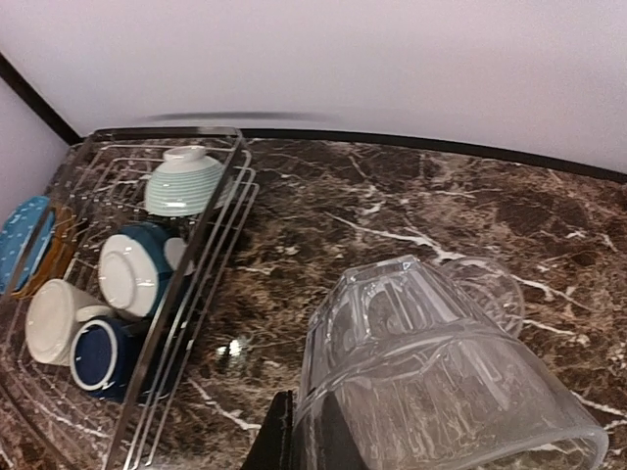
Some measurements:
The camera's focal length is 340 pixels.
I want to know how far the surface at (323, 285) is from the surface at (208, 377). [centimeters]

The distance is about 16.7 cm.

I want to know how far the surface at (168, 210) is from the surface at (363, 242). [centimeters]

The distance is about 21.5 cm.

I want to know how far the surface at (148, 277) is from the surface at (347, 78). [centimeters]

The distance is about 32.2 cm.

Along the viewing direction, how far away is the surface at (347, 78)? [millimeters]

Estimated at 385 mm.

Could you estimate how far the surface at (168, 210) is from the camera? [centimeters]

The camera is 33.2 cm from the surface at (168, 210).

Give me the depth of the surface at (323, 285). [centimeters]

I'd estimate 36.1 cm.

